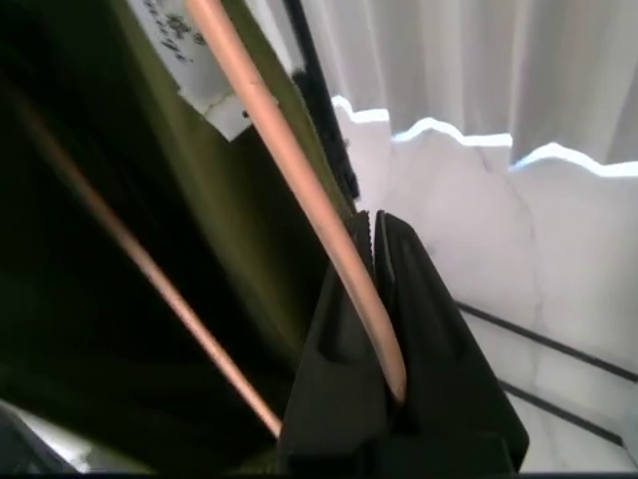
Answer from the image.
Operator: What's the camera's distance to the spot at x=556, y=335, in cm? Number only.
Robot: 100.4
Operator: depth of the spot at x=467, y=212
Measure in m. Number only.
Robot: 1.259
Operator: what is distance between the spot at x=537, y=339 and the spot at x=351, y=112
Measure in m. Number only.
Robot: 1.019
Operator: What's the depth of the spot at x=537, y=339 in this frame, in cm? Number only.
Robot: 101.0
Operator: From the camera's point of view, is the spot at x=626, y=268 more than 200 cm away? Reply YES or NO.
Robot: NO
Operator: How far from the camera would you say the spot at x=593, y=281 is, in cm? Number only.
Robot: 104.5
